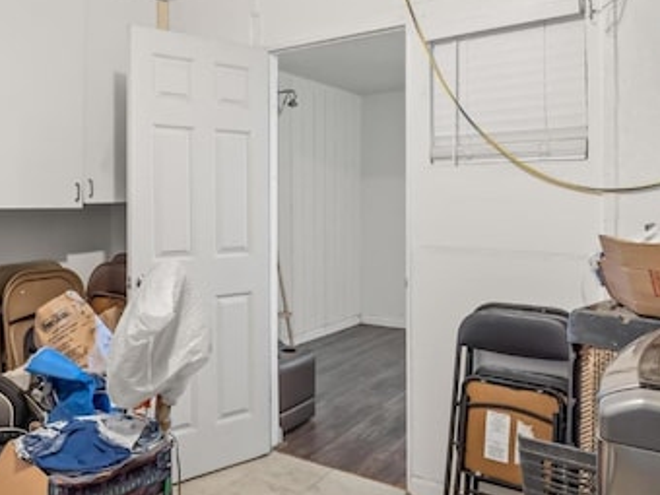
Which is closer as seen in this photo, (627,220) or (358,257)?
(627,220)

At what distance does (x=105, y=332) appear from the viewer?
6.98ft

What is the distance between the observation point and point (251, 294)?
298 cm

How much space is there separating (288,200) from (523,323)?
9.62 feet

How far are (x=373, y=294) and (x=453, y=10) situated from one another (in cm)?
395

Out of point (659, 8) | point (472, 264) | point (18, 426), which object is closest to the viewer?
point (18, 426)

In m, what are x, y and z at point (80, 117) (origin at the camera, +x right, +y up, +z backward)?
(-1.22, 0.64, -2.67)

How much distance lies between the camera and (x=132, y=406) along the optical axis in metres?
1.78

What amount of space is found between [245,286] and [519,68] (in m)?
1.59

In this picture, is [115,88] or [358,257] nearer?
[115,88]

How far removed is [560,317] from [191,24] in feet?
7.73

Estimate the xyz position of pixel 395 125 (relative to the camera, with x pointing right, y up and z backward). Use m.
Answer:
(0.63, 1.25, -5.97)

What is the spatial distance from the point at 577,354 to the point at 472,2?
4.73 feet

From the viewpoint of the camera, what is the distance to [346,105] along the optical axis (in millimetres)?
5848

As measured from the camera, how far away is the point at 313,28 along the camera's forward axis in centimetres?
283

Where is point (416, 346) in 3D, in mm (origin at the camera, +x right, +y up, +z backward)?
(365, -431, -2721)

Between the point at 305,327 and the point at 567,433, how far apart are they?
128 inches

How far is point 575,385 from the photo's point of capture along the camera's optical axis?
2096mm

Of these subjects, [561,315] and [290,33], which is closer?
[561,315]

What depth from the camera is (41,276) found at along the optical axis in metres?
2.78

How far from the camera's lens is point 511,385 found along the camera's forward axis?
2.38 m

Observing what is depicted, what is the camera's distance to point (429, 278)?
8.76 ft

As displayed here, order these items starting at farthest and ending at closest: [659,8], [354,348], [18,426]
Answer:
[354,348] > [659,8] > [18,426]
